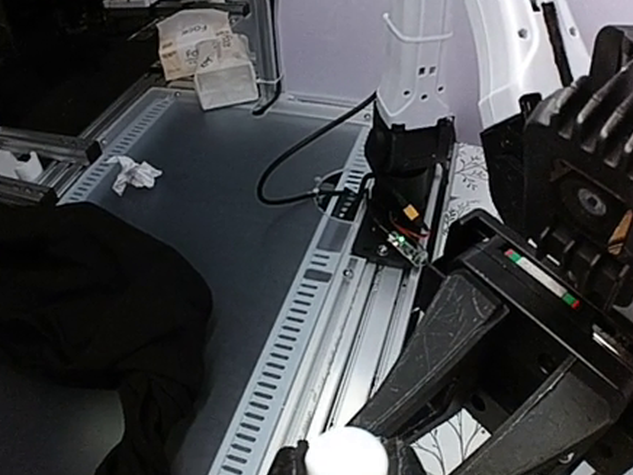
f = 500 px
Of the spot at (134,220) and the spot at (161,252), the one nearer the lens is the spot at (161,252).
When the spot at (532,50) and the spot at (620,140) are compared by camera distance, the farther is the spot at (532,50).
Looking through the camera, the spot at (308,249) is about 56.2 centimeters away.
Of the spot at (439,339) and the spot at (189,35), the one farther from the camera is the spot at (189,35).
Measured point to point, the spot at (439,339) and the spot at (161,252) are 40.7 centimeters apart.
